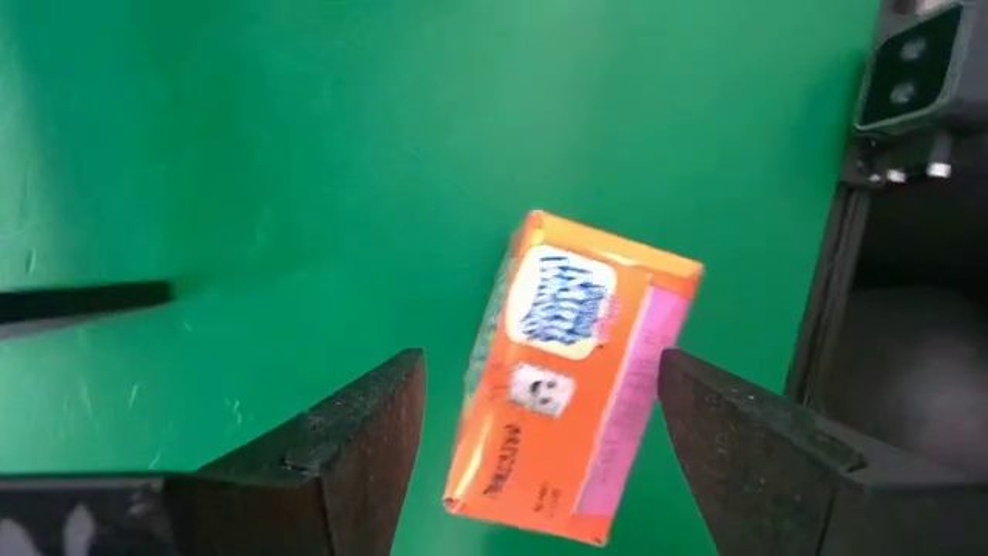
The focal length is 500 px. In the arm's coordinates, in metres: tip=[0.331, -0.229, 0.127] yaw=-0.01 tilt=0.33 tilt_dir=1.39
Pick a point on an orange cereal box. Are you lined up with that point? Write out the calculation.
Orange cereal box: at (571, 379)
Spot straight below the gripper: (544, 370)
Gap right in the image: about 0.006 m
Gap up in the image: about -0.002 m
Image right, in the arm's axes = (cos(yaw), sin(yaw)) = (cos(-0.01), sin(-0.01)) = (1.000, -0.010)
Image up, in the arm's axes = (-sin(yaw), cos(yaw)) = (0.010, 1.000)
Move = gap right * image right + gap up * image up = 0.006 * (1.000, -0.010) + (-0.002) * (0.010, 1.000) = (0.006, -0.002) m
Goal = tip + move = (0.331, -0.229) + (0.006, -0.002) = (0.337, -0.231) m
Length of the move = sqrt(0.006^2 + (-0.002)^2) = 0.006 m
Lined up (within 0.02 m)? 0.006 < 0.02, so yes
